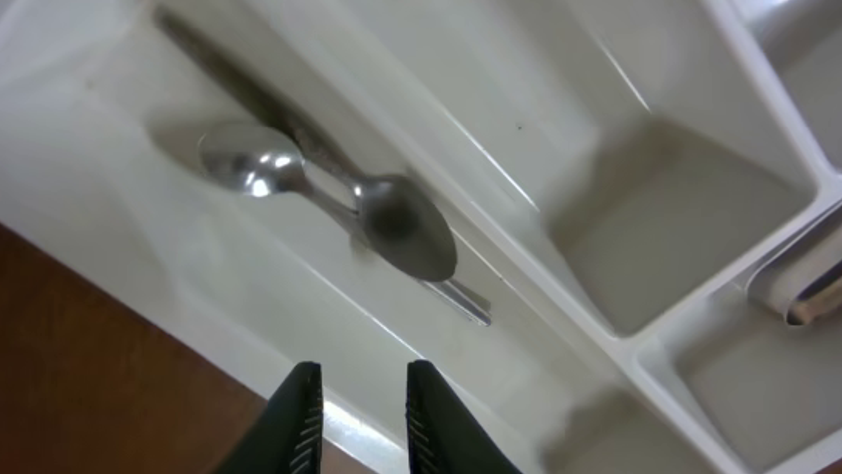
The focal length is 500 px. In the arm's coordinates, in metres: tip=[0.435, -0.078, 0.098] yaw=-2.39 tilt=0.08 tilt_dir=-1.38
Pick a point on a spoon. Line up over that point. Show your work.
Spoon: pixel (251, 158)
Where the gripper would land: (354, 193)
Gap right in the image ≈ -0.035 m
Gap up in the image ≈ 0.018 m
Image right, in the arm's axes = (cos(yaw), sin(yaw)) = (cos(-2.39), sin(-2.39)) = (-0.731, -0.683)
Image up, in the arm's axes = (-sin(yaw), cos(yaw)) = (0.683, -0.731)
Move = gap right * image right + gap up * image up = -0.035 * (-0.731, -0.683) + 0.018 * (0.683, -0.731) = (0.038, 0.011) m
Goal = tip + move = (0.435, -0.078) + (0.038, 0.011) = (0.473, -0.067) m
Length of the move = sqrt(0.038^2 + 0.011^2) = 0.040 m
Lined up already (within 0.02 m)? 0.040 >= 0.02, so no
